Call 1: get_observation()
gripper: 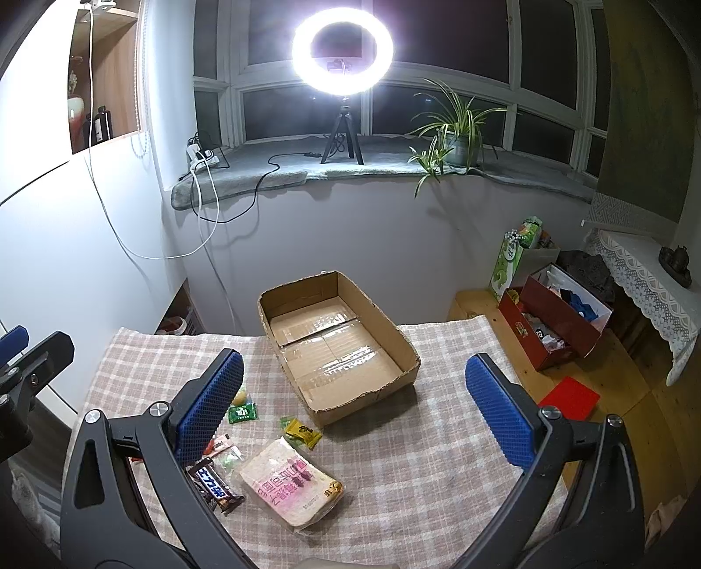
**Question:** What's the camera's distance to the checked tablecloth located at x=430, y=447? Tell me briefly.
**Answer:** 29.6 centimetres, roughly.

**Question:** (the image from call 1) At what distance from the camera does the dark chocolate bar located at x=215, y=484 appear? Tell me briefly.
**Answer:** Around 22.3 centimetres.

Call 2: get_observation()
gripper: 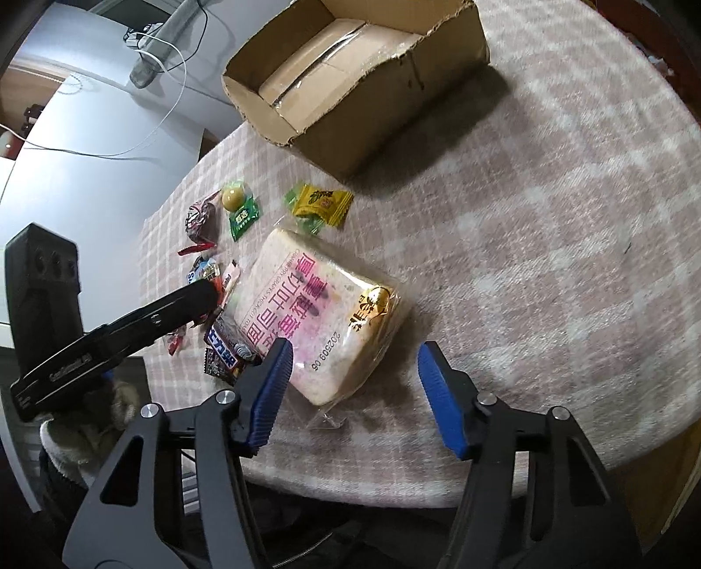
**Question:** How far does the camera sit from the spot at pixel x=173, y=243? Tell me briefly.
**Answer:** About 33.7 centimetres from the camera.

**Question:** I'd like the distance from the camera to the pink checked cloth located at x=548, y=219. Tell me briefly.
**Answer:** Looks like 11.8 centimetres.

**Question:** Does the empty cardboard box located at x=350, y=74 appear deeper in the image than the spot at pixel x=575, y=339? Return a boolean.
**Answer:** true

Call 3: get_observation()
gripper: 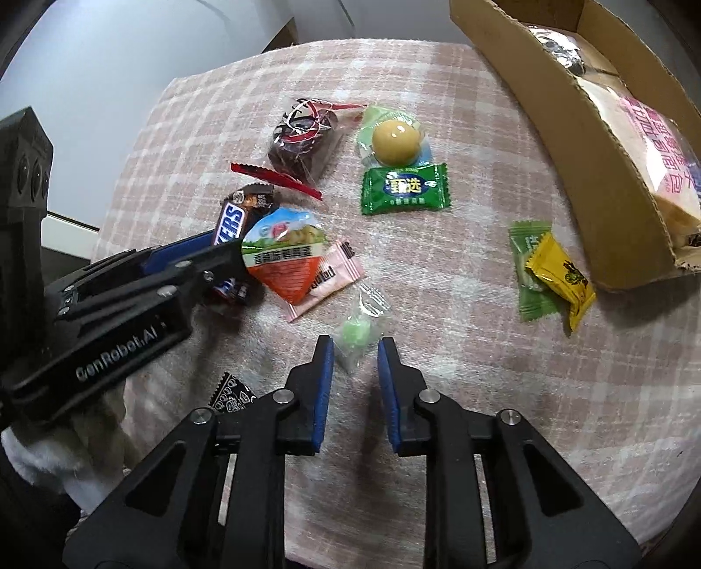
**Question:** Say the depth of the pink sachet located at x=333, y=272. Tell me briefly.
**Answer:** I'd say 13.5 centimetres.

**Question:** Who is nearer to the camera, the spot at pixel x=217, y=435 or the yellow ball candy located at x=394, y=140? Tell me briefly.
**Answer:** I'd say the spot at pixel x=217, y=435.

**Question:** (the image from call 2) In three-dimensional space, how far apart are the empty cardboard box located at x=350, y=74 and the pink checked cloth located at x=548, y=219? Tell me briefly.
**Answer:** The distance is about 20.9 centimetres.

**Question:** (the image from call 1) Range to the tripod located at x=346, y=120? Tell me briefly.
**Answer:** 66.6 centimetres or so.

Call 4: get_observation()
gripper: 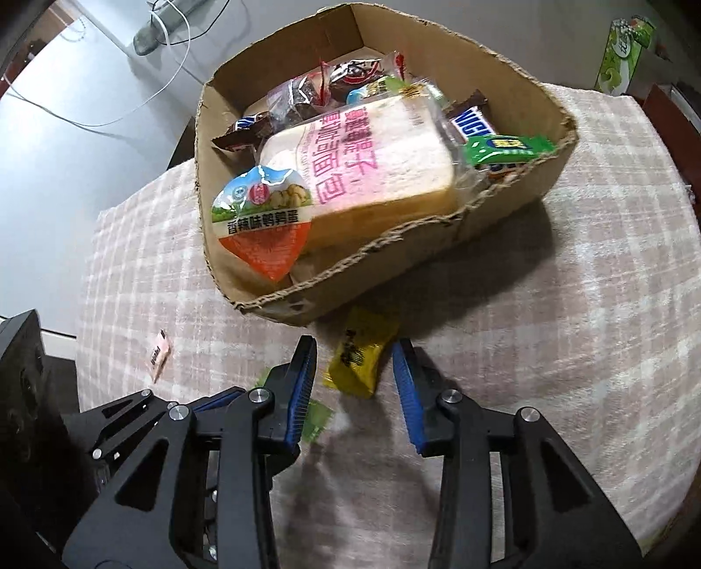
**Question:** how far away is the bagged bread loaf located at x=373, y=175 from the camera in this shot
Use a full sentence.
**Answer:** The camera is 10.7 centimetres from the bagged bread loaf located at x=373, y=175.

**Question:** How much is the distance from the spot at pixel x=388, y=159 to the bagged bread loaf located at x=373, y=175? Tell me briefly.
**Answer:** It comes to 1.3 centimetres.

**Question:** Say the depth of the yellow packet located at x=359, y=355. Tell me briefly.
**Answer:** Somewhere near 13.1 centimetres.

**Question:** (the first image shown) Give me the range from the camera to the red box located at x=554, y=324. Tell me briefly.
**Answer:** Maybe 64.3 centimetres.

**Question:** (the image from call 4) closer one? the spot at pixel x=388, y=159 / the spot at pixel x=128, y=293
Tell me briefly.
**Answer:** The spot at pixel x=388, y=159 sits closer.

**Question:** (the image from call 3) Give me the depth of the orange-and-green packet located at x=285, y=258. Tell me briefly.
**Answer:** It's about 13.0 centimetres away.

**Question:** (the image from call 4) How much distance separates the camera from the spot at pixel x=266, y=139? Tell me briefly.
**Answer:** Around 16.1 centimetres.

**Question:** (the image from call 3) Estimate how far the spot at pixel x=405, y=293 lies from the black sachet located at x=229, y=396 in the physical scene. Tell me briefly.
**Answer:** 11.2 centimetres

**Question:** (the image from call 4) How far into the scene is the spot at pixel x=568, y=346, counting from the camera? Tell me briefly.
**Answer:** It's roughly 10.3 centimetres from the lens.

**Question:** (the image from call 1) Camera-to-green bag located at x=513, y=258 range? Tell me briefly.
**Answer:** It's roughly 78.8 centimetres from the lens.

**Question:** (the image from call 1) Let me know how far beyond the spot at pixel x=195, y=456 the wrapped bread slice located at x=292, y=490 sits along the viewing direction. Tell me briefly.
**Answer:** About 15.6 centimetres further away.

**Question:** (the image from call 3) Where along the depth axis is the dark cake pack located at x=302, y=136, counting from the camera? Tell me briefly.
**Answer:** Approximately 12.5 centimetres.

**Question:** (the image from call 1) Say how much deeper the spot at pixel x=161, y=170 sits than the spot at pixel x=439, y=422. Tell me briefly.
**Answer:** Around 28.9 centimetres deeper.

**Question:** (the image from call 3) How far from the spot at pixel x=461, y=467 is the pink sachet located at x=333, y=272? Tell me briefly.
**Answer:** Roughly 10.6 centimetres in a straight line.

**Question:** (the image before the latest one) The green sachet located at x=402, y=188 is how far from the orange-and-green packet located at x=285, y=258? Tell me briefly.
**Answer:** 6.8 centimetres or so.

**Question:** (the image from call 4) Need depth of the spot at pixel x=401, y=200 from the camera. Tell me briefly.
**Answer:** Roughly 10.9 centimetres.

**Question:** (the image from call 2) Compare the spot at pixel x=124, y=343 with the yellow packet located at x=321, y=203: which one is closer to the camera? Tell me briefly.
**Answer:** The spot at pixel x=124, y=343 is nearer.

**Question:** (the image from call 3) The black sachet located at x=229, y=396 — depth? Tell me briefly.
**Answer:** The depth is 13.0 centimetres.

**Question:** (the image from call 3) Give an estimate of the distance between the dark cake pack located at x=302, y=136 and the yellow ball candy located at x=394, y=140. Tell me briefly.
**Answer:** Roughly 4.7 centimetres in a straight line.

